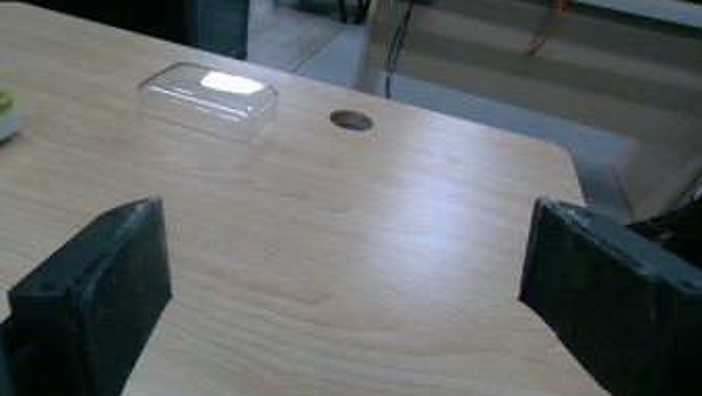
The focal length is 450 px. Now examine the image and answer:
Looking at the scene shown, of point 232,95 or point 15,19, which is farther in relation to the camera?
point 15,19

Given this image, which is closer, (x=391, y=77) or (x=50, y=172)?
(x=50, y=172)

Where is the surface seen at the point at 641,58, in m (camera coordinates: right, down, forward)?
(0.820, -0.394, 1.330)

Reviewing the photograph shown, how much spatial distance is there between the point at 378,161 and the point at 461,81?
3.760 ft

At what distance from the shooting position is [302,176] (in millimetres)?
394

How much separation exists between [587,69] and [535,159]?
1.061m

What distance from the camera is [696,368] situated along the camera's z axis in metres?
0.069

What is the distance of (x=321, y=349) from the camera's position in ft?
0.838

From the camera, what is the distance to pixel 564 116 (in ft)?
4.823

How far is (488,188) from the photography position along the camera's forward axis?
435 mm

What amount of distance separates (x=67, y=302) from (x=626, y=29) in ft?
5.086

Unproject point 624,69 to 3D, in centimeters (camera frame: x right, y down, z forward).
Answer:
(78.8, -37.3, 135.3)

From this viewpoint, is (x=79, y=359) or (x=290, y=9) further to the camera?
(x=290, y=9)

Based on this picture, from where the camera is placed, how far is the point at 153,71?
0.518m

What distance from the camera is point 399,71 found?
1.509 metres

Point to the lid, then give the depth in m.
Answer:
[209, 95], 0.436 m

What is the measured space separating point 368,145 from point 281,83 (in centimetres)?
16.2

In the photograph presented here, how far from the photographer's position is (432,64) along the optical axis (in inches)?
57.98
